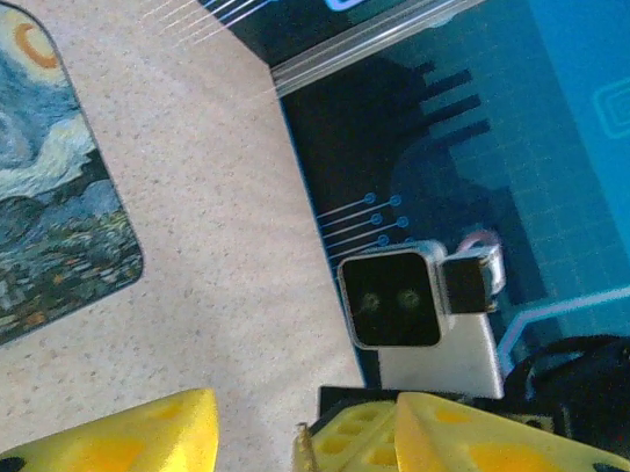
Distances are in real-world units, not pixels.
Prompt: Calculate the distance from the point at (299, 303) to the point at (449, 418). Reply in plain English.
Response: Estimated: 49.7 cm.

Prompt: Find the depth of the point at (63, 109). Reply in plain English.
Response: It's about 19.4 cm away.

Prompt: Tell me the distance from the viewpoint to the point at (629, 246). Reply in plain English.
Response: Looks like 63.4 cm.

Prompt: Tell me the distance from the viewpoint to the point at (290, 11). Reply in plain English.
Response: About 67.4 cm from the camera.

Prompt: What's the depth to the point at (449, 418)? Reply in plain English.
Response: The point at (449, 418) sits about 7.7 cm away.

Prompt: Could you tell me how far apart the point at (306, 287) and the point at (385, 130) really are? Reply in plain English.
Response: My estimate is 31.6 cm.

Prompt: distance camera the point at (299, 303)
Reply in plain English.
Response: The camera is 57.0 cm from the point at (299, 303).

